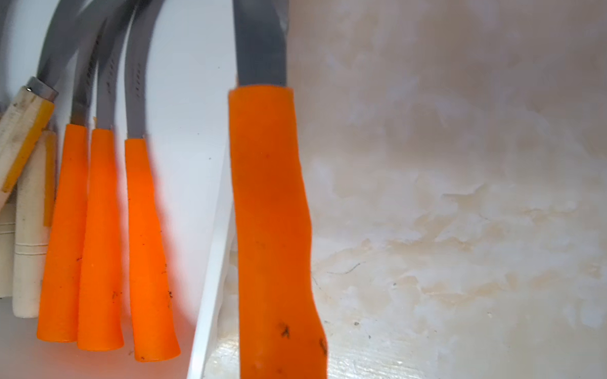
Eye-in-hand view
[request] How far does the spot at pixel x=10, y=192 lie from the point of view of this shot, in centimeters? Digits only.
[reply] 22.7
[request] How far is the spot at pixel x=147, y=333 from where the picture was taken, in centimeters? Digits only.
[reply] 22.6
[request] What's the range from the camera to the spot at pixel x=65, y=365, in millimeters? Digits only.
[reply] 232
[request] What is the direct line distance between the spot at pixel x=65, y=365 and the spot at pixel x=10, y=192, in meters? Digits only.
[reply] 0.119
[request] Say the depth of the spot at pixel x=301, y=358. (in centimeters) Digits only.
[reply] 7.8
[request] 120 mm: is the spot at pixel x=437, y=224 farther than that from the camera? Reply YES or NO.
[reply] YES
